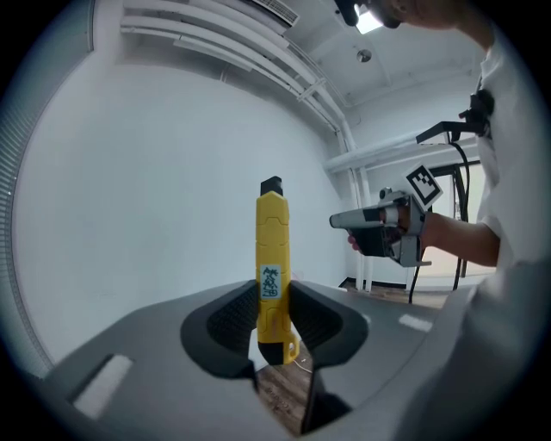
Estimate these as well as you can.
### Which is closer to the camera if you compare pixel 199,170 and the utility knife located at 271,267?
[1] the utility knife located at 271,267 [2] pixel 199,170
[1]

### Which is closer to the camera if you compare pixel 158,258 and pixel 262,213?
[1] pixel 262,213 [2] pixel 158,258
[1]

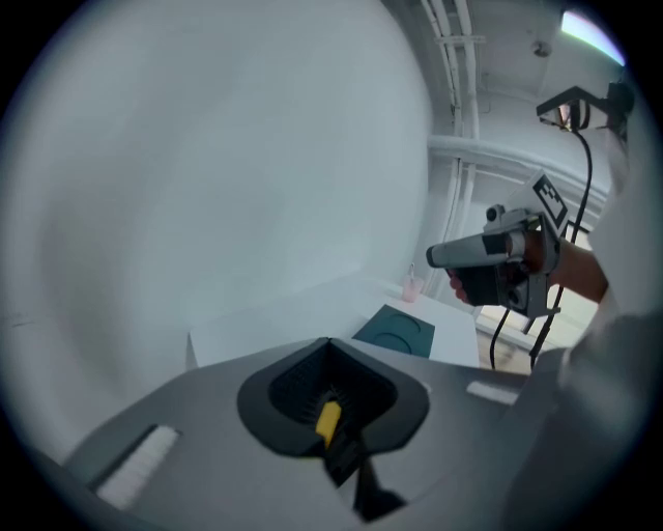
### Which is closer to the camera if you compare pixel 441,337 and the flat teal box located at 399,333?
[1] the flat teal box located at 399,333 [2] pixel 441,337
[1]

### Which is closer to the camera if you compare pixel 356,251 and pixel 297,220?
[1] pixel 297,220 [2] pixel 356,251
[1]

